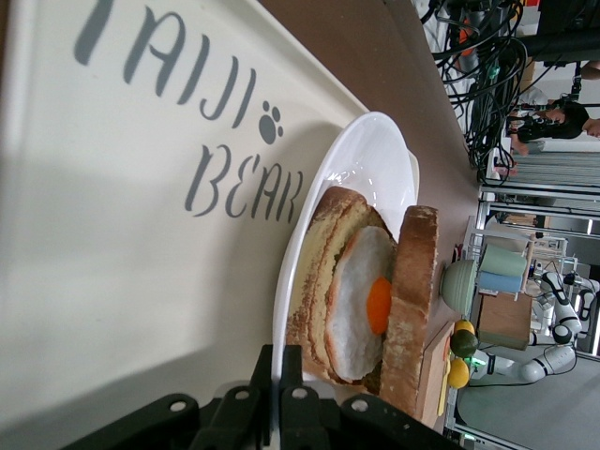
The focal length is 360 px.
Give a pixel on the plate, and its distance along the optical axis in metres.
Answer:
(352, 178), 0.234 metres

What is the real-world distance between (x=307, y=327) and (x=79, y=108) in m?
0.13

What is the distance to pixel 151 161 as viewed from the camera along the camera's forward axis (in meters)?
0.12

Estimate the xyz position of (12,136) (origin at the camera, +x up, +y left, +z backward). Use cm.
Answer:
(2.2, 6.9, -8.6)

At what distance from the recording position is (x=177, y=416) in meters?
0.10

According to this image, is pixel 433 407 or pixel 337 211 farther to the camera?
pixel 433 407

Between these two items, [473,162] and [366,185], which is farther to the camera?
[473,162]

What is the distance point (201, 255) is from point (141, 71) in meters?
0.07

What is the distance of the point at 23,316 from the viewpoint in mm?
93

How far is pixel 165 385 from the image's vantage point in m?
0.14

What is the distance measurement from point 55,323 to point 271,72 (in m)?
0.13

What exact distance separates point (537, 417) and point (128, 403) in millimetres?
2645

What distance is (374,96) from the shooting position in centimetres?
29.0

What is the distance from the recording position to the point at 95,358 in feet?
0.37

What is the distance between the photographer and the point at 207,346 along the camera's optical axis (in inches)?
6.15

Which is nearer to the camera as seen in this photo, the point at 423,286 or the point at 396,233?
the point at 423,286

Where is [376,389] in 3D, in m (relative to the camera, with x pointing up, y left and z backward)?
(-0.088, -0.040, -0.198)

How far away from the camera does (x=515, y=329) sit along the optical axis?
2619 millimetres
